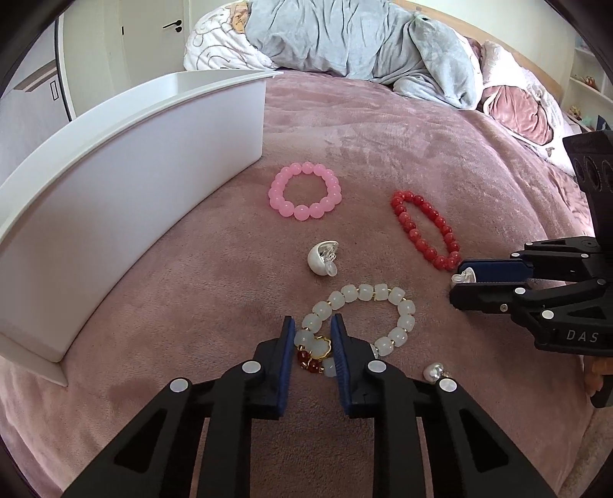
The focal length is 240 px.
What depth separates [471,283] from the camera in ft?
0.402

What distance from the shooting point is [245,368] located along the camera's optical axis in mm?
74

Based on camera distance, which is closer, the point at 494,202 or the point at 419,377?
the point at 419,377

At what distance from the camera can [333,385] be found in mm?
103

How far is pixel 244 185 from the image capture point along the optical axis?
19.8 centimetres

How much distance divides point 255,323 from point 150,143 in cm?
12.4

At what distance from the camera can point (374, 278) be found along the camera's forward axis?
144 mm

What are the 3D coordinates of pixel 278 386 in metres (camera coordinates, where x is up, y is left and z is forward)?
(-0.040, 0.010, 0.070)

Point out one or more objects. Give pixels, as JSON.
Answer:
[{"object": "crumpled grey duvet", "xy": [345, 38]}]

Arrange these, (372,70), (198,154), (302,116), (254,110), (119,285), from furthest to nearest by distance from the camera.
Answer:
(372,70) → (302,116) → (254,110) → (198,154) → (119,285)

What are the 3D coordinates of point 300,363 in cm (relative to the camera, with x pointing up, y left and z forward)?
(-4.9, 0.4, 10.9)

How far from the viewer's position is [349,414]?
2.54 inches

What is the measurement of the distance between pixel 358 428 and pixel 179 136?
0.644 feet

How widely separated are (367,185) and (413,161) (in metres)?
0.091

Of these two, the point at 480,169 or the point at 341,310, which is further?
the point at 480,169

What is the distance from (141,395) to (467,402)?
0.147m

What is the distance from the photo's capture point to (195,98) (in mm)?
110

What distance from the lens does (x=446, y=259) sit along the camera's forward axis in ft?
0.493
